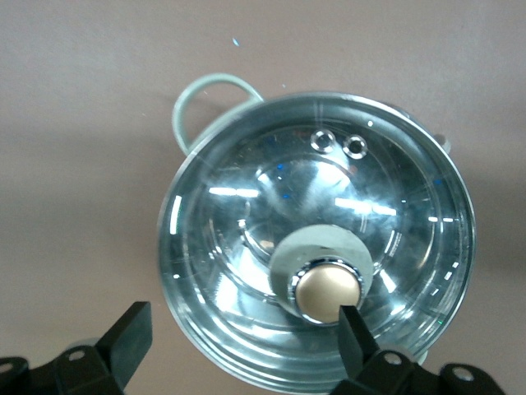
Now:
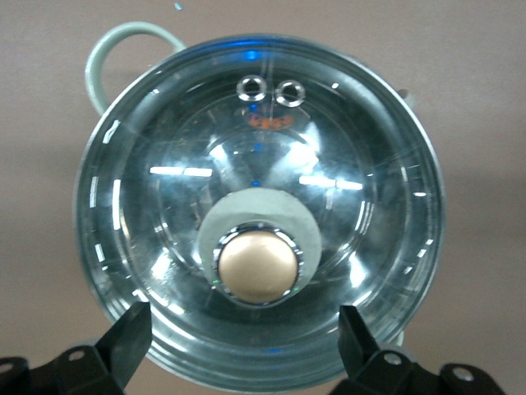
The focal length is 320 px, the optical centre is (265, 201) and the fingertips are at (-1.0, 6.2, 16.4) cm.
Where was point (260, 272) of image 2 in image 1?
[331, 298]
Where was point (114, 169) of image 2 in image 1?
[190, 196]
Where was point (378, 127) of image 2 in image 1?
[416, 166]
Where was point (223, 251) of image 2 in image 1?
[301, 280]
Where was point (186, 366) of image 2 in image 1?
[241, 368]
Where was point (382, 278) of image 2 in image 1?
[412, 299]
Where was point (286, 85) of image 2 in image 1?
[352, 139]
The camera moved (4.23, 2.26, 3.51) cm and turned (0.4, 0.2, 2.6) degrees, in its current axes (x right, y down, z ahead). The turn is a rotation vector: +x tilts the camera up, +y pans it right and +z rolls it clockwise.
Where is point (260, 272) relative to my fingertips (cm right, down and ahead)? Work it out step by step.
Match in image 1: (331, 298)
Lens distortion: small
Corrected for the turn = (331, 298) rotated by (-0.4, -0.2, -2.6) degrees = (334, 297)
Parallax in x = 334 − 260 = 74 px
Pixels from centre = 334 − 265 = 69 px
Depth = (focal length × move right − pixels from centre × move ahead) / parallax = (320 × 4.23 − 69 × 3.51) / 74 = (1353.6 − 242.19) / 74 = 1111.41 / 74 = 15.0 cm
Right of the camera = (x − centre x) × depth / focal length = (260 − 265) × 15.0 / 320 = -0.2 cm
Down from the camera = (y − centre y) × depth / focal length = (272 − 201) × 15.0 / 320 = 3.3 cm
Offset = (right, down, depth) − fingertips = (-0.2, 3.3, 15.0) − (-1.0, 6.2, 16.4) = (0.8, -2.9, -1.4) cm
Between the fingers? no
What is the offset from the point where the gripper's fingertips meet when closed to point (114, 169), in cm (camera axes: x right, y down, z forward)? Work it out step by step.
Match in image 1: (190, 196)
Lens distortion: small
Corrected for the turn = (190, 196) rotated by (-0.4, -0.2, -2.6) degrees = (189, 202)
Parallax in x = 189 − 114 = 75 px
Pixels from centre = 189 − 265 = -76 px
Depth = (focal length × move right − pixels from centre × move ahead) / parallax = (320 × 4.23 − (-76) × 3.51) / 75 = (1353.6 − (-266.76)) / 75 = 1620.36 / 75 = 21.6 cm
Right of the camera = (x − centre x) × depth / focal length = (114 − 265) × 21.6 / 320 = -10.2 cm
Down from the camera = (y − centre y) × depth / focal length = (169 − 201) × 21.6 / 320 = -2.2 cm
Offset = (right, down, depth) − fingertips = (-10.2, -2.2, 21.6) − (-1.0, 6.2, 16.4) = (-9.2, -8.4, 5.2) cm
Between the fingers? no
